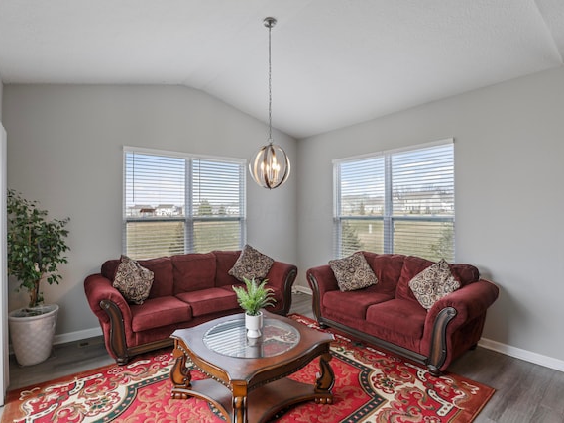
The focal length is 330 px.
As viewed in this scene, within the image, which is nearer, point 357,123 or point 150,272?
point 150,272

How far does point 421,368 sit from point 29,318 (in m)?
3.78

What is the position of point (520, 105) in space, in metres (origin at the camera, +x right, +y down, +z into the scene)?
(2.45, -1.09, 3.44)

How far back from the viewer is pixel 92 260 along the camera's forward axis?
3.88 metres

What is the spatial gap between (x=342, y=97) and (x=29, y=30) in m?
3.34

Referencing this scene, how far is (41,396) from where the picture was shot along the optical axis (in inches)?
101

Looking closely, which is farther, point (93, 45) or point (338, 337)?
point (338, 337)

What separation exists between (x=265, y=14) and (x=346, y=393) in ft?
10.9

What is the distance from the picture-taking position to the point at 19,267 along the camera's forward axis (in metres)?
3.11

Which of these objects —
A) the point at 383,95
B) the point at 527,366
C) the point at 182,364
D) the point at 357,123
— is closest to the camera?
the point at 182,364

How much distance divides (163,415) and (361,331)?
216 cm

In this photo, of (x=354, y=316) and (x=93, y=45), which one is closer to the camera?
(x=93, y=45)

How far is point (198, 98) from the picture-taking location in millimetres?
4771

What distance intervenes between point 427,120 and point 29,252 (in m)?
4.70

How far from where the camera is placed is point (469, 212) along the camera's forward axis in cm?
383

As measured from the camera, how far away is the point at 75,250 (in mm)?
3759

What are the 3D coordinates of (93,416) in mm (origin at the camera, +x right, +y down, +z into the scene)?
(-1352, 1472, 2309)

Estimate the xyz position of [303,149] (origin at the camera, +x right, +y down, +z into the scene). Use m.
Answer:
(0.39, -1.14, 5.96)

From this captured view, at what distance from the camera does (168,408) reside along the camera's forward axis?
2.39 meters

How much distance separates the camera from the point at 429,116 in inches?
165

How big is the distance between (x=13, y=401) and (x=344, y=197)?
455 centimetres

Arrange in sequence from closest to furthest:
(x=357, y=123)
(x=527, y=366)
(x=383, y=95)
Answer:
(x=527, y=366)
(x=383, y=95)
(x=357, y=123)

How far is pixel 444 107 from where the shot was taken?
4.05m
